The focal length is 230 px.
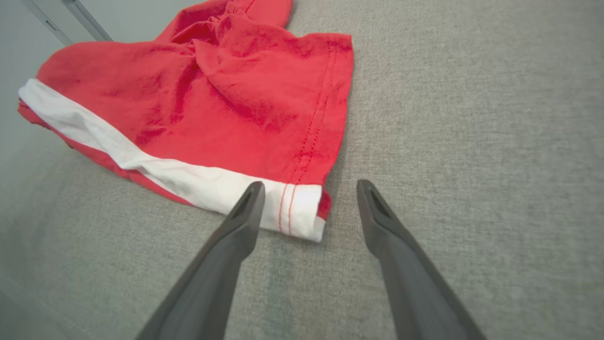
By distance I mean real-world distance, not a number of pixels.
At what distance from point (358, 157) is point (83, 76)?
236mm

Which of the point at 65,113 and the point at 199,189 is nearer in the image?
the point at 199,189

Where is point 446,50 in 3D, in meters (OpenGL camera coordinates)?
(0.094, 0.077, -0.148)

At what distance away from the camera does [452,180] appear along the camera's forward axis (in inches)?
4.15

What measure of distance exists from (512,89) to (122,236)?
10.07 inches

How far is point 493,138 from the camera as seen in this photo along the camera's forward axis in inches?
4.26

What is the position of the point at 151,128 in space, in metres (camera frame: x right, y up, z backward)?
(-0.119, 0.032, -0.183)

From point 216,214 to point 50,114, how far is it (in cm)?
16.2

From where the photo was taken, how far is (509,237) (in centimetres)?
8.9

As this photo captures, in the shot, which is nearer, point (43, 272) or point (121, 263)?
point (121, 263)

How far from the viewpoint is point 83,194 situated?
199 millimetres

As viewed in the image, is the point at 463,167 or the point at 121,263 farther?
the point at 121,263

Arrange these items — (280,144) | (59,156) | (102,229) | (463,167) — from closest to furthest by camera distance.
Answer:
(463,167)
(280,144)
(102,229)
(59,156)

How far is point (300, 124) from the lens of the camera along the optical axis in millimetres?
132

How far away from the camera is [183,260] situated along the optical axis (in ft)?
0.438

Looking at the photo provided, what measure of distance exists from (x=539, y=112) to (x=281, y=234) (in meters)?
0.140

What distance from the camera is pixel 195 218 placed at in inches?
5.66

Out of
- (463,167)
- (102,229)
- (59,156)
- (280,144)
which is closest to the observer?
(463,167)

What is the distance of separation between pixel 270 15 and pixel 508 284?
0.895ft

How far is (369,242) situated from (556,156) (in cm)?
9.2

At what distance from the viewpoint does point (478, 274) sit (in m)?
0.087

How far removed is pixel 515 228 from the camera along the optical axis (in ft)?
0.293

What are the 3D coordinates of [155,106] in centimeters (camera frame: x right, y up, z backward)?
(-12.1, 5.1, -19.1)
